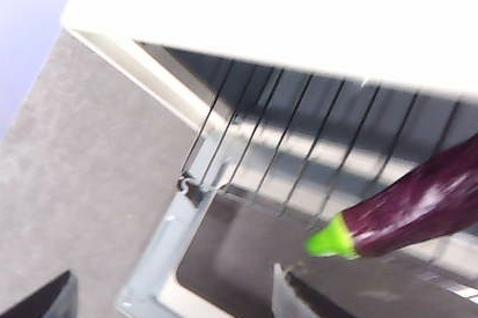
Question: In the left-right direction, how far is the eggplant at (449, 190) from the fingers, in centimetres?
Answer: right: 12.2 cm

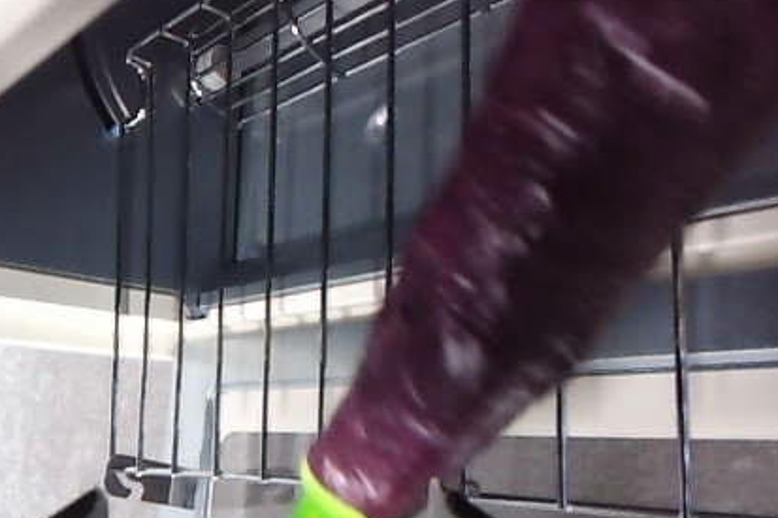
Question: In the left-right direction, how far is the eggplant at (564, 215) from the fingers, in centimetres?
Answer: right: 4.5 cm

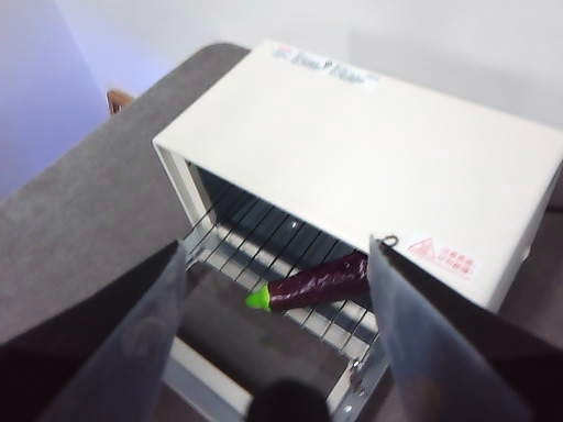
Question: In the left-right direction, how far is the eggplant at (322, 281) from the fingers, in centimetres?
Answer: right: 4.1 cm

